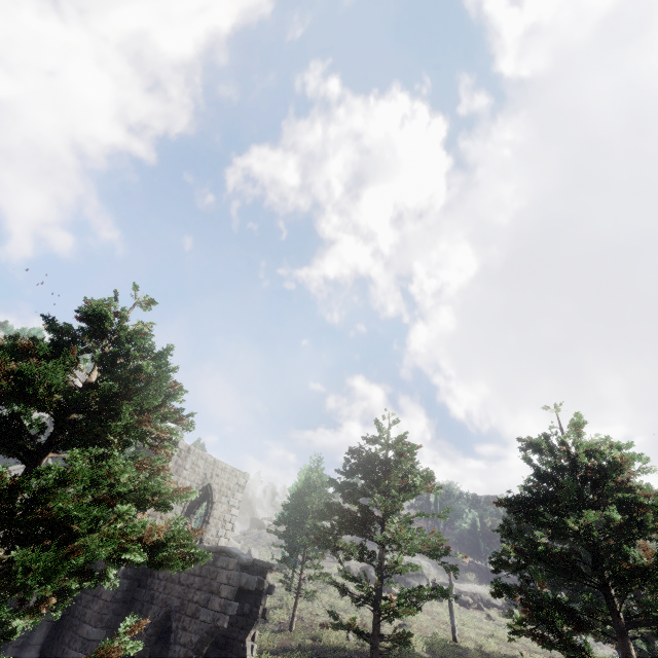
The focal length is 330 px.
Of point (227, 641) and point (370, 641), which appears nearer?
point (370, 641)

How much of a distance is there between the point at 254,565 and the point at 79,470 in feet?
51.5

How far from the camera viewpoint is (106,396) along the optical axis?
5938 millimetres

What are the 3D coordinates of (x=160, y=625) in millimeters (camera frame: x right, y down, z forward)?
(-6894, 12164, 13492)

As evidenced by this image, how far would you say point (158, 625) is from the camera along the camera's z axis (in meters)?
13.5

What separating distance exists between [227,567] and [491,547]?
6147 centimetres

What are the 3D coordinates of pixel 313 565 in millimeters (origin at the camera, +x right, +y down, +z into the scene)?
(-1030, 15318, 21266)

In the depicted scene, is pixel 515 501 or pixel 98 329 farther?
pixel 515 501

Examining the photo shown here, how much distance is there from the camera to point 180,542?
5.63 metres

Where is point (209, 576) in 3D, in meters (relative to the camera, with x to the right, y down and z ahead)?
(-4.94, 10.20, 13.58)

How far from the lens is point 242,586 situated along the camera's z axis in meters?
13.6

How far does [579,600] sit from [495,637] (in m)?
13.2

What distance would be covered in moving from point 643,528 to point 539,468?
2263mm

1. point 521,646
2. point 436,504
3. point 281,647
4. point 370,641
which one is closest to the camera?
point 370,641

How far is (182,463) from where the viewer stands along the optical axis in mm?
18297

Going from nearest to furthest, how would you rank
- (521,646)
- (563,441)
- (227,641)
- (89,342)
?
(89,342) → (563,441) → (227,641) → (521,646)

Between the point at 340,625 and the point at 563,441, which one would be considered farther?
the point at 340,625

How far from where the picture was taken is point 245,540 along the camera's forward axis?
2741 inches

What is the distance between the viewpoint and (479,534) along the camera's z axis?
58.4m

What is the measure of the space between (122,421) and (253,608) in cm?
1472

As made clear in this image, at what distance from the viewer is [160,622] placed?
44.3 ft

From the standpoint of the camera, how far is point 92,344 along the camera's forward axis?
22.9ft

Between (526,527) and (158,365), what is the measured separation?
23976 mm
